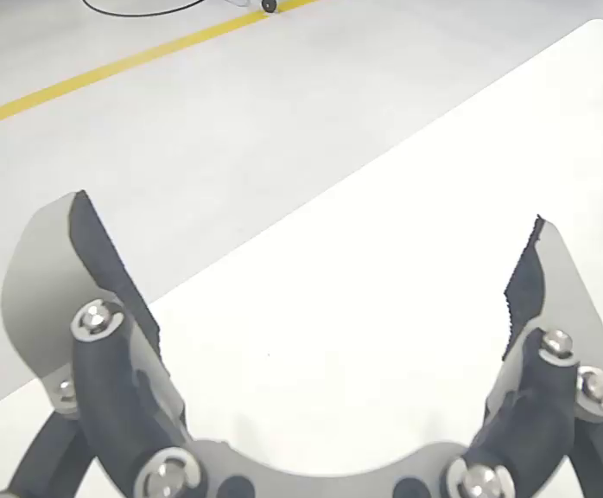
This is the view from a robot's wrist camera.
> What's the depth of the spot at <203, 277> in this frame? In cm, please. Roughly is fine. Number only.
34
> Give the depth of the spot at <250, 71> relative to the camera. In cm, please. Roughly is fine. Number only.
162
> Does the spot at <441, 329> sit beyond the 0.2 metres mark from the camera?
Yep
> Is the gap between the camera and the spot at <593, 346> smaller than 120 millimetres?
Yep
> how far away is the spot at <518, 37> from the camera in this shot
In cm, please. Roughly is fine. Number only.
174
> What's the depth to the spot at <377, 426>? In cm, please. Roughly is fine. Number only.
27
